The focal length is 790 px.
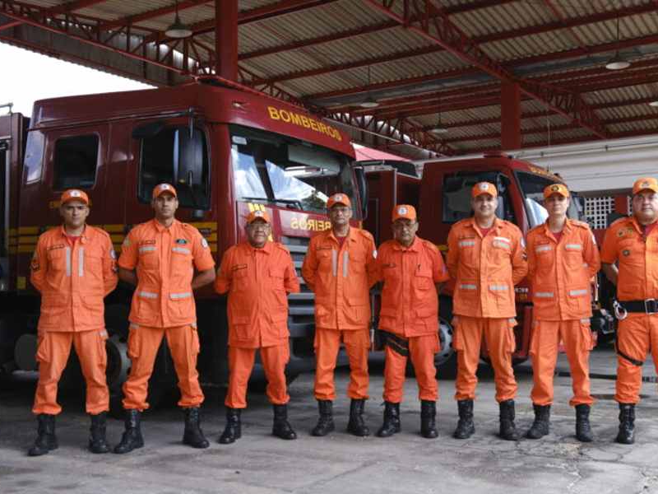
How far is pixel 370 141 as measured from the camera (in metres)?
24.3

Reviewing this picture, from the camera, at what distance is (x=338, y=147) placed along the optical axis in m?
6.84

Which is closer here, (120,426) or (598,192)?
(120,426)

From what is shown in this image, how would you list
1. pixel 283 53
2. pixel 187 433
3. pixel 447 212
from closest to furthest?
pixel 187 433, pixel 447 212, pixel 283 53

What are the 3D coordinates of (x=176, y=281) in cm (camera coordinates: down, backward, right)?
(23, -511, -98)

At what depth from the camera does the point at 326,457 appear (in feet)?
15.8

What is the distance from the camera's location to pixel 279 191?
6.08 metres

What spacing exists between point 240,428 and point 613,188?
224 inches

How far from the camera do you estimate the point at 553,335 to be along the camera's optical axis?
17.3ft

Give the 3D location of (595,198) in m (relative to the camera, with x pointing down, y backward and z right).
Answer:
(-0.60, -9.64, 3.27)

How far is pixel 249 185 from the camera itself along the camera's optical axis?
5849mm

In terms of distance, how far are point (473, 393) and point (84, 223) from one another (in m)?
2.85

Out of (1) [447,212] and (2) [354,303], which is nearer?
(2) [354,303]

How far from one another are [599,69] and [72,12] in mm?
11866

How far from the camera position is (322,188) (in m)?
6.56

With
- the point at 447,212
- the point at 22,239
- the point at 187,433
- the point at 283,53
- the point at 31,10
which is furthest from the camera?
the point at 283,53

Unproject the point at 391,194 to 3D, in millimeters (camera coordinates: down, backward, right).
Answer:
(-564, -8504, 680)

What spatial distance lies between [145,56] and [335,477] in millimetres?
13915

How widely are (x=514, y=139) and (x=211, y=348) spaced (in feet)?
46.6

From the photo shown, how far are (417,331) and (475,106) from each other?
17755 millimetres

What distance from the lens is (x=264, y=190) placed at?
597cm

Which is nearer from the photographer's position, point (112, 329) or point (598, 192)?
point (112, 329)

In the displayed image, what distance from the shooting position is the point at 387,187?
28.0 feet
